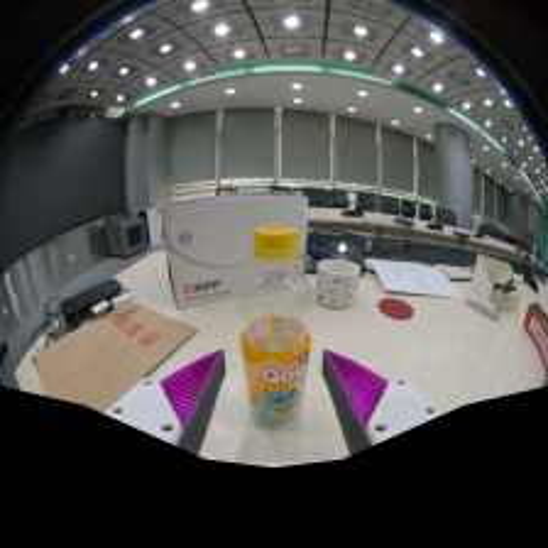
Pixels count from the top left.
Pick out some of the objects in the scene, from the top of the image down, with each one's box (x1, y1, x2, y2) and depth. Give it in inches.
1. black office chair: [325, 188, 350, 208], 186.7 in
2. black office chair: [303, 188, 325, 208], 177.3 in
3. white cardboard box: [161, 193, 308, 308], 15.7 in
4. black office chair: [357, 193, 377, 210], 183.9 in
5. black office chair: [382, 196, 399, 215], 188.9 in
6. black office chair: [401, 198, 416, 218], 196.1 in
7. black office chair: [418, 203, 433, 220], 198.4 in
8. black office chair: [435, 208, 457, 228], 103.1 in
9. orange juice bottle: [240, 225, 311, 428], 5.9 in
10. white paper sheet: [372, 259, 460, 296], 21.9 in
11. white patterned mug: [316, 259, 360, 308], 16.1 in
12. red round coaster: [379, 298, 413, 320], 16.6 in

